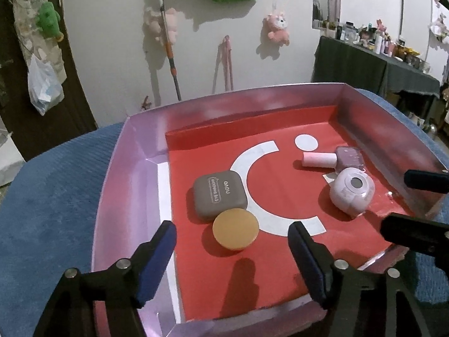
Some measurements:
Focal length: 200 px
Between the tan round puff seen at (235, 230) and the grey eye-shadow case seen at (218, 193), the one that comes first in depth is the tan round puff.
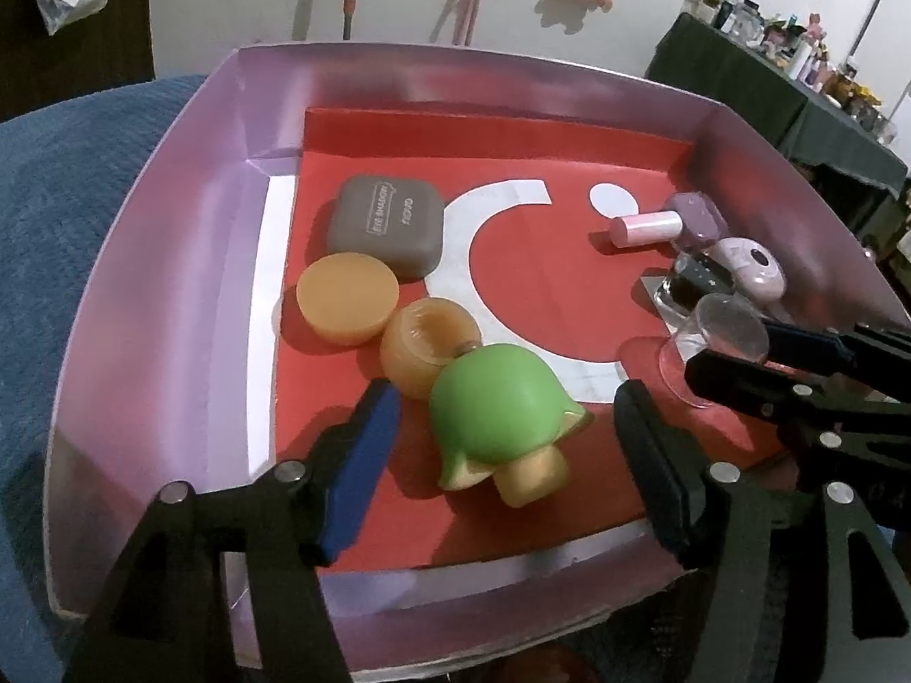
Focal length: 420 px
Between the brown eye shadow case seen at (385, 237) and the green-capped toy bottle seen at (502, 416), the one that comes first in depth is the green-capped toy bottle.
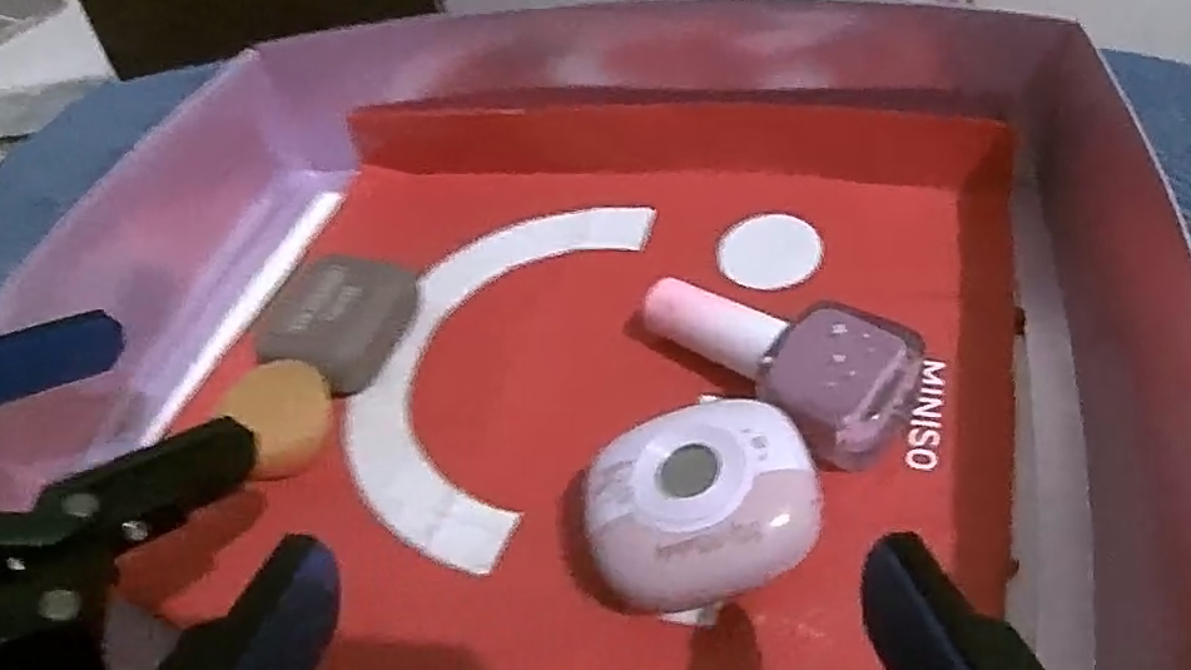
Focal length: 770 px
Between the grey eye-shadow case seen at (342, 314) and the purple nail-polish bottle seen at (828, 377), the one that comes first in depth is the purple nail-polish bottle.
